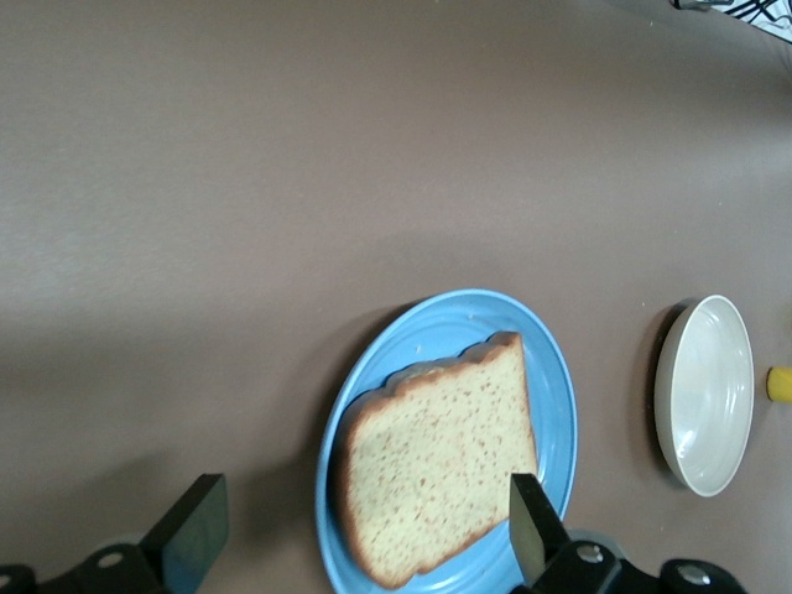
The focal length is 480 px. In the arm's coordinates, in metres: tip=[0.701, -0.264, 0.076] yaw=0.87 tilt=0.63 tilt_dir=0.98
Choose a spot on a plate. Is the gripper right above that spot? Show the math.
Plate: pixel (421, 340)
Spot straight below the gripper: (275, 428)
Offset right in the picture ≈ 0.088 m
Offset up in the picture ≈ 0.037 m
Picture right, in the arm's axes = (cos(yaw), sin(yaw)) = (cos(0.87), sin(0.87)) = (0.645, 0.764)
Picture up, in the arm's axes = (-sin(yaw), cos(yaw)) = (-0.764, 0.645)
Move = offset right × picture right + offset up × picture up = 0.088 × (0.645, 0.764) + 0.037 × (-0.764, 0.645) = (0.028, 0.091) m
Goal = tip + move = (0.701, -0.264) + (0.028, 0.091) = (0.729, -0.173) m
Distance to move = √(0.028² + 0.091²) = 0.095 m
Lined up (within 0.02 m)? 0.095 ≥ 0.02, so no
